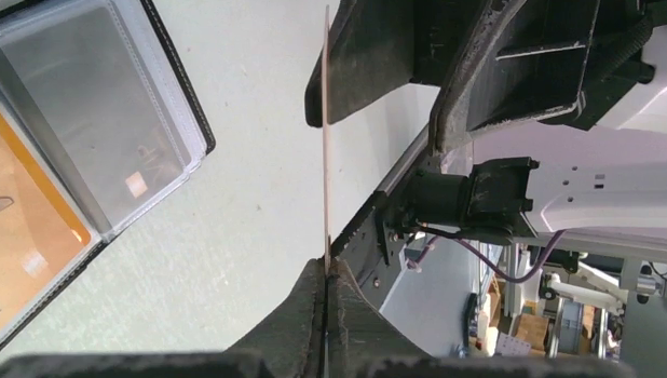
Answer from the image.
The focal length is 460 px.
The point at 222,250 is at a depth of thirty centimetres.
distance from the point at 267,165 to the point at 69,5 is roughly sixteen centimetres
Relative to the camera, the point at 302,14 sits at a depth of thirty-five centimetres.
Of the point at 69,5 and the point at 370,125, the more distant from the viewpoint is the point at 370,125.
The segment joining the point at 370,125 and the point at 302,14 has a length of fifteen centimetres.
